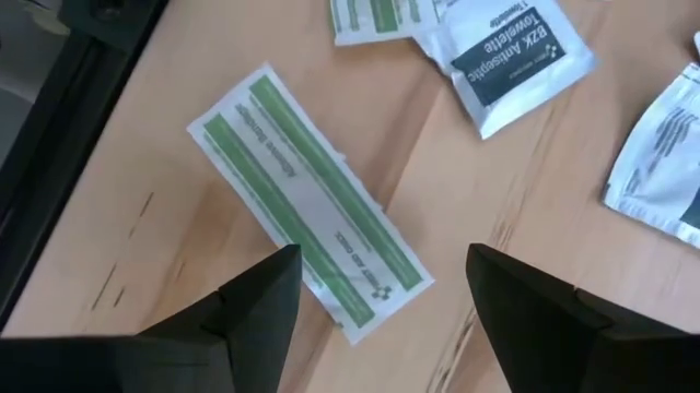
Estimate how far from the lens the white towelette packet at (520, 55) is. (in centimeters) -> Depth: 12.0cm.
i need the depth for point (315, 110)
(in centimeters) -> 11.6cm.
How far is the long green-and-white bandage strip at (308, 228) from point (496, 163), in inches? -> roughly 2.6in
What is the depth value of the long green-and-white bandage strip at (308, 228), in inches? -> About 4.5in from the camera.
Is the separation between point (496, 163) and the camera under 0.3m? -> Yep
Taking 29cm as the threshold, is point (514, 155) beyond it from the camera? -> Nope
